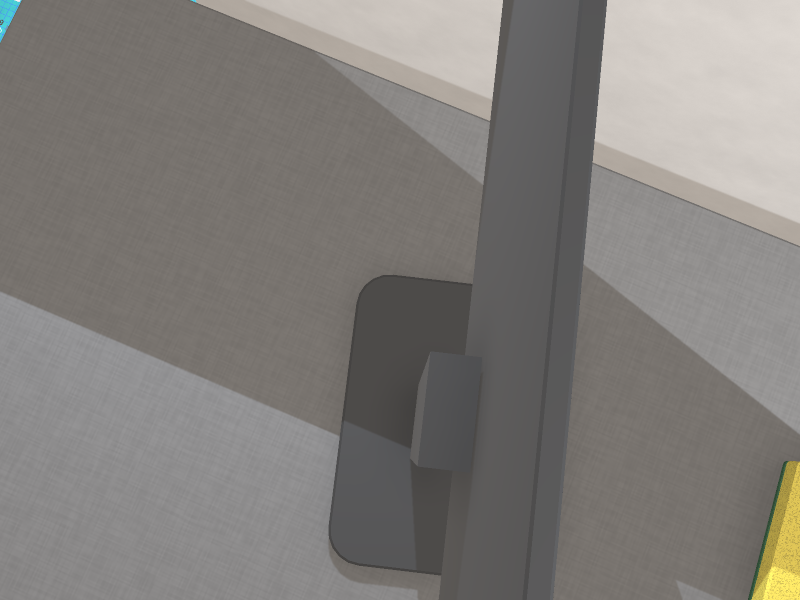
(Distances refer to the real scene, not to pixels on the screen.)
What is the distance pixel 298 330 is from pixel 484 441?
1.156ft

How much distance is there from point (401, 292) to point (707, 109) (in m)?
0.368

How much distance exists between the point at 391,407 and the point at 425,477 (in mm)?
58

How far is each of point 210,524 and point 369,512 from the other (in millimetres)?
121

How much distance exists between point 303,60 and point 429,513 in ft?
1.219

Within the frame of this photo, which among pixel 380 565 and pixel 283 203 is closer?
pixel 380 565

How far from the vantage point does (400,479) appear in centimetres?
71.9

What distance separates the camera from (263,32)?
0.782 meters

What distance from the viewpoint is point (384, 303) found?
0.739 metres

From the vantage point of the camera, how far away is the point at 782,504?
70.8cm

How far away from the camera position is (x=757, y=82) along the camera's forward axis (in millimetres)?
812

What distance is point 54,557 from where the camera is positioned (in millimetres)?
720

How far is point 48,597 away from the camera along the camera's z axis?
2.348ft

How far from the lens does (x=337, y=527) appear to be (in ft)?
2.342

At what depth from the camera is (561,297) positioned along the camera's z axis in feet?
0.862

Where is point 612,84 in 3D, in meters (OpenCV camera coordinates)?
(0.205, -0.208, 0.927)

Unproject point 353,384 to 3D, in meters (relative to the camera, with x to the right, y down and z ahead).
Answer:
(-0.035, 0.064, 0.730)

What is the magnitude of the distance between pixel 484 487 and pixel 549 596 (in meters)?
0.140

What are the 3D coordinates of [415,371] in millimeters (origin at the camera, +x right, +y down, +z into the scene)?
(12, 54, 731)
